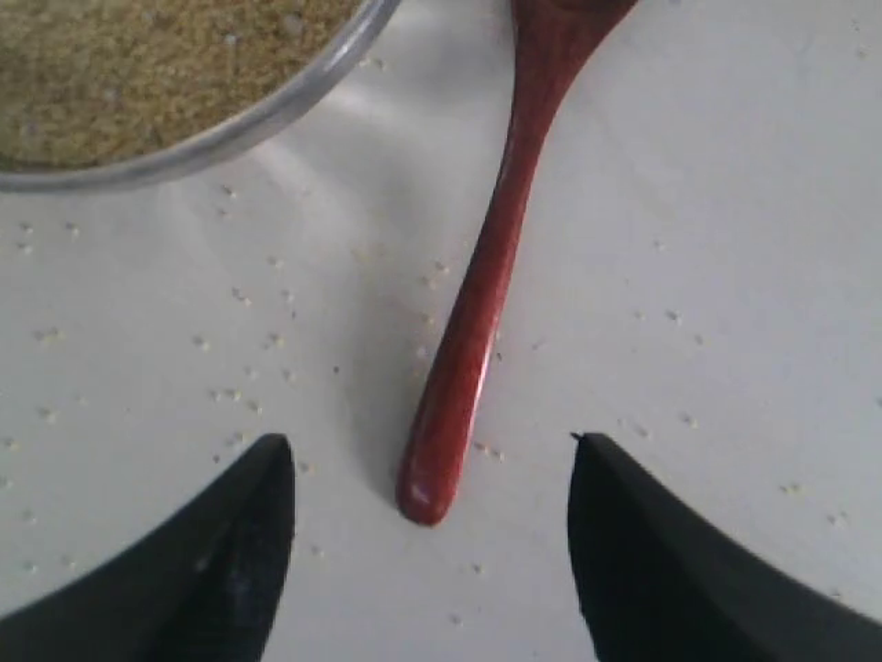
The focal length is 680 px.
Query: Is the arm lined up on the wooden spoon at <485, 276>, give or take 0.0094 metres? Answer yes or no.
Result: no
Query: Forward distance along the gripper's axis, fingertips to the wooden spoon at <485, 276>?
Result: 0.065 metres
